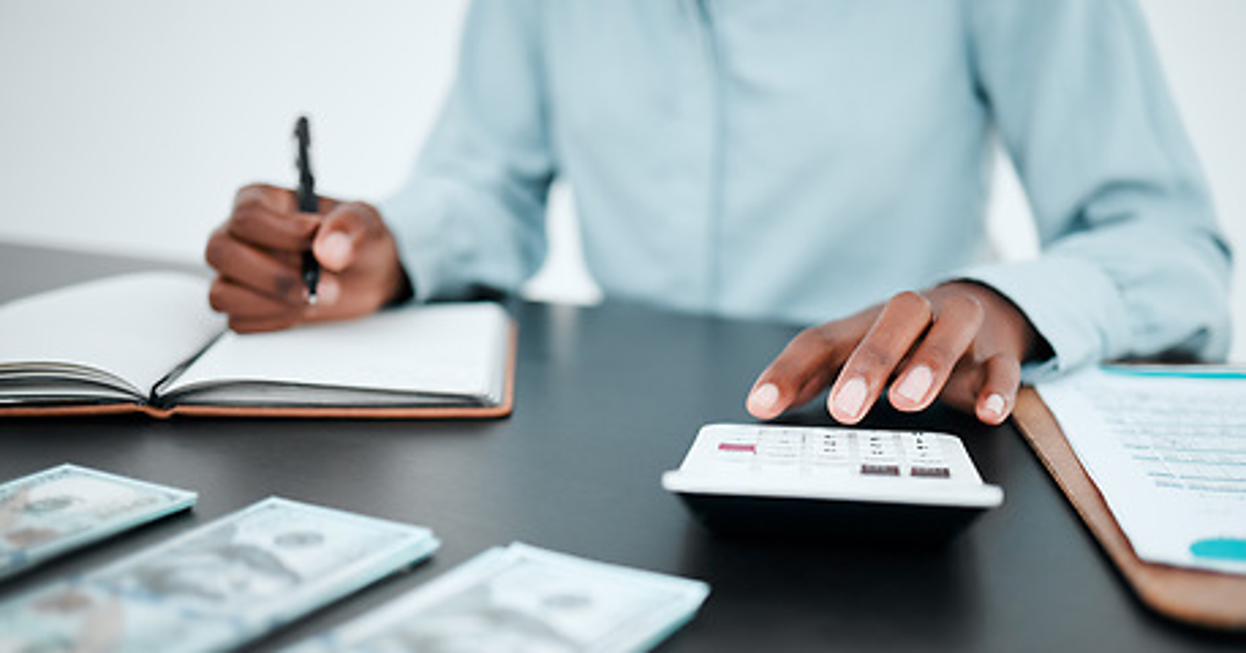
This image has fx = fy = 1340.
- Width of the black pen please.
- 1.1 centimeters
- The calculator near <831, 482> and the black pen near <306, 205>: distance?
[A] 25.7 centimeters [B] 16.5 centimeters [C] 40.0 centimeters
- C
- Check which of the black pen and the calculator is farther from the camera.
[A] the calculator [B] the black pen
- B
